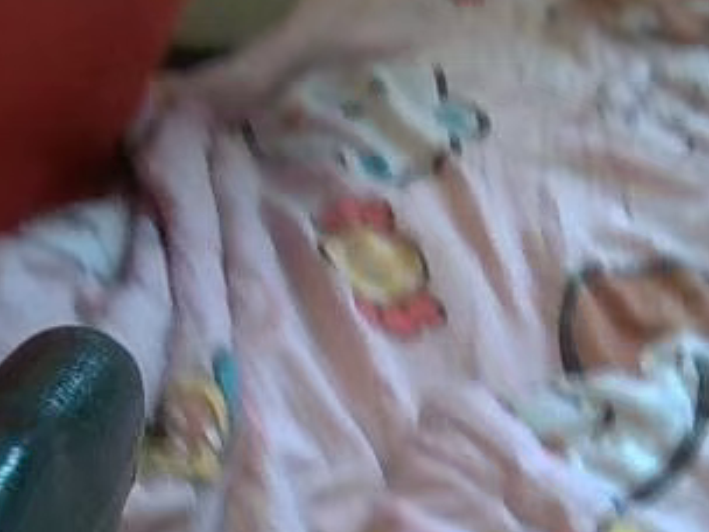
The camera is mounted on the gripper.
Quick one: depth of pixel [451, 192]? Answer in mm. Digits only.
678
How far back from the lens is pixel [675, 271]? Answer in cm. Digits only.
61.2
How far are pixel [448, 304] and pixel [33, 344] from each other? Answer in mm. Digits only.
489
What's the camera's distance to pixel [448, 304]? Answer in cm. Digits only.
57.8
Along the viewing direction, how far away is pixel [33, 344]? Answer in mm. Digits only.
97
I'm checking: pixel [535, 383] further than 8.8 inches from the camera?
Yep
